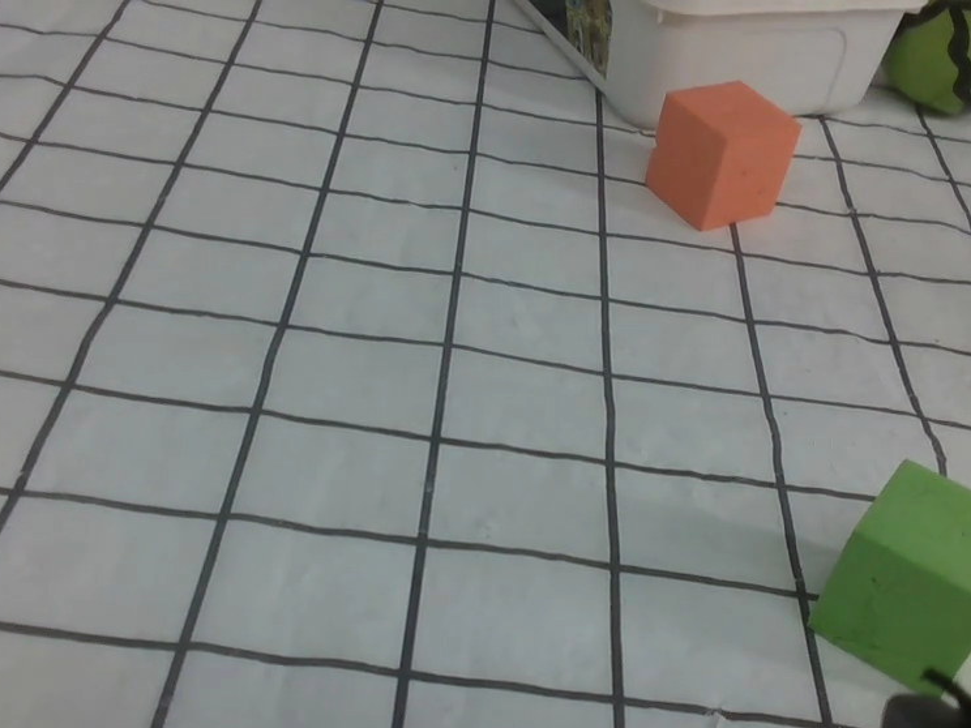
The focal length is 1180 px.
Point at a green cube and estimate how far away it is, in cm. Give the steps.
Position in the image: (924, 574)
Edges: (872, 666), (970, 491)
Size in pixels = √((970 - 872)² + (666 - 491)²) = 201 px
Real size ≈ 4.8 cm
Depth = focal length · real size / size in pixels = 1180 · 4.8 / 201 = 28.2 cm
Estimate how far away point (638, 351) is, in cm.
37.2
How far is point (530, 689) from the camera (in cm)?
26.7
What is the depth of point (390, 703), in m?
0.258
